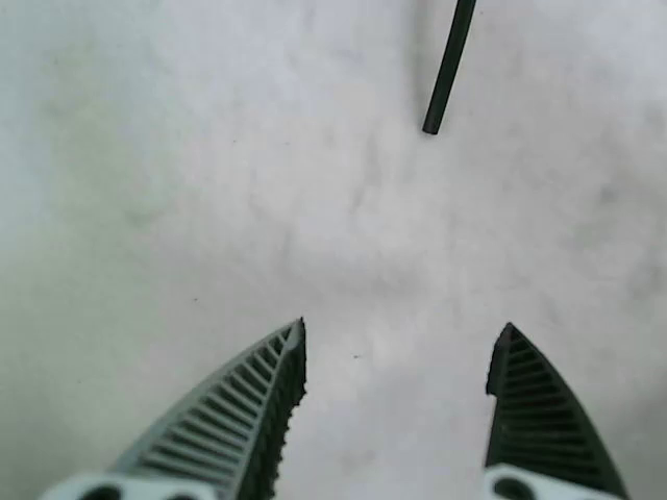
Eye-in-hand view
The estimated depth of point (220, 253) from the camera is 159 mm.
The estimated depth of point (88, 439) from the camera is 164 mm.
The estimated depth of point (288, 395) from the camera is 106 mm.
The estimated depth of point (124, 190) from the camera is 162 mm.
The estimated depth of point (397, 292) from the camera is 153 mm.
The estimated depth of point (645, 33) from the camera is 145 mm.
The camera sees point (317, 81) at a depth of 155 mm.
